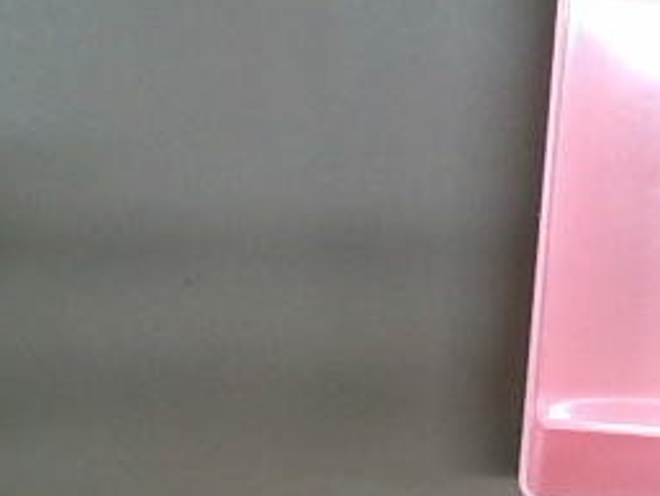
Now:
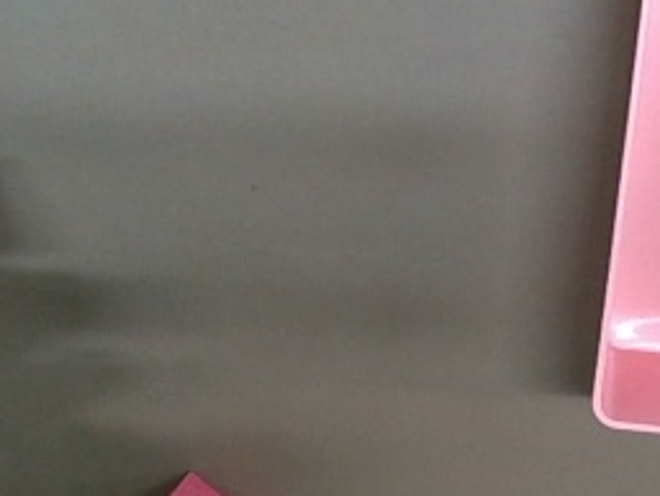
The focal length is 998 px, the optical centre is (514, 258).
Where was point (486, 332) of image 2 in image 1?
[418, 417]
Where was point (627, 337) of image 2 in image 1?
[555, 418]
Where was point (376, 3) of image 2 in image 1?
[304, 103]
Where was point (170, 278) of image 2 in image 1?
[104, 373]
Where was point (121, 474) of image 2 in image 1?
out of view
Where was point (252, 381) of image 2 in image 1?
[187, 473]
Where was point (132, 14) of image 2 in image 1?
[67, 116]
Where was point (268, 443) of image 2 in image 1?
out of view
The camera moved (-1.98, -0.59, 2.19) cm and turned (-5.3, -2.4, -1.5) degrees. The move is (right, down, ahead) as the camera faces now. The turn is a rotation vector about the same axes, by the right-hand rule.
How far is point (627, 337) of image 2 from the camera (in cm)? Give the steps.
In image 1: (555, 418)
Lens distortion: small
With the camera's turn undone = (555, 418) rotated by (5.3, 2.4, 1.5) degrees = (593, 326)
Parallax in x = 593 - 627 = -34 px
Pixels from centre = 593 - 514 = 79 px
Depth = (focal length * move right - pixels from centre * move ahead) / parallax = (998 * (-1.98) - 79 * 2.19) / (-34) = (-1976.04 - 173.01) / (-34) = -2149.05 / (-34) = 63.2 cm
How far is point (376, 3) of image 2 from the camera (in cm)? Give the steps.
In image 1: (304, 103)
Lens distortion: small
With the camera's turn undone = (304, 103) rotated by (5.3, 2.4, 1.5) degrees = (349, 3)
Parallax in x = 349 - 376 = -27 px
Pixels from centre = 349 - 514 = -165 px
Depth = (focal length * move right - pixels from centre * move ahead) / parallax = (998 * (-1.98) - (-165) * 2.19) / (-27) = (-1976.04 - (-361.35)) / (-27) = -1614.69 / (-27) = 59.8 cm
